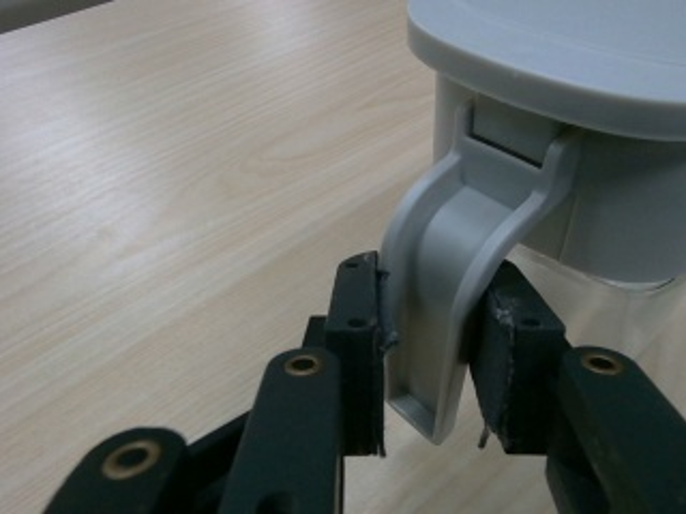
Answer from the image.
How far is the grey latch at column 457, row 266 from the spot at column 97, row 380?
1. 144 millimetres
2. 34 millimetres
3. 88 millimetres
4. 54 millimetres
-> 1
Please determine how far apart the lid at column 627, row 54 and the spot at column 290, row 129 are.
1. 221 millimetres
2. 112 millimetres
-> 1
How far into the scene is the lid at column 627, row 54, counting from the camera?
1. 119 millimetres
2. 37 millimetres
3. 66 millimetres
-> 3
Where along the depth axis is the grey latch at column 457, row 266, counting from the camera?
1. 88 millimetres
2. 41 millimetres
-> 1
Find the distance between the spot at column 545, row 103 and the camera.
1. 66 millimetres
2. 34 millimetres
-> 1
Please tell me the depth of the spot at column 290, row 129 as seen from the camera.
1. 156 millimetres
2. 270 millimetres
-> 2
